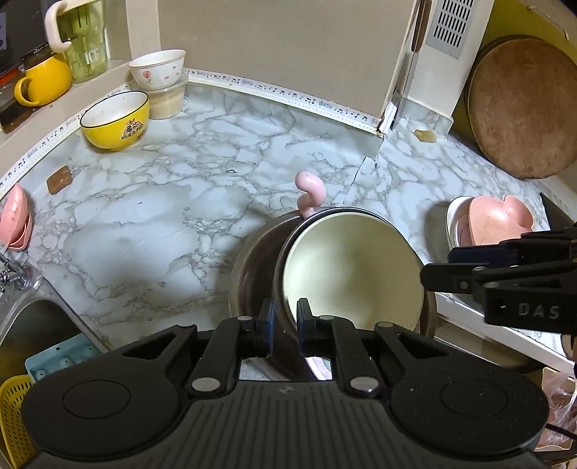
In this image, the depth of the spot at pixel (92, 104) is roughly 14.4 inches.
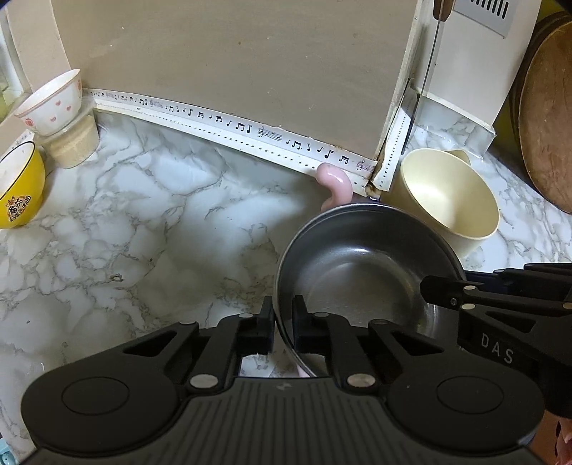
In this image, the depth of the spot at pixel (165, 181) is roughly 11.0 inches.
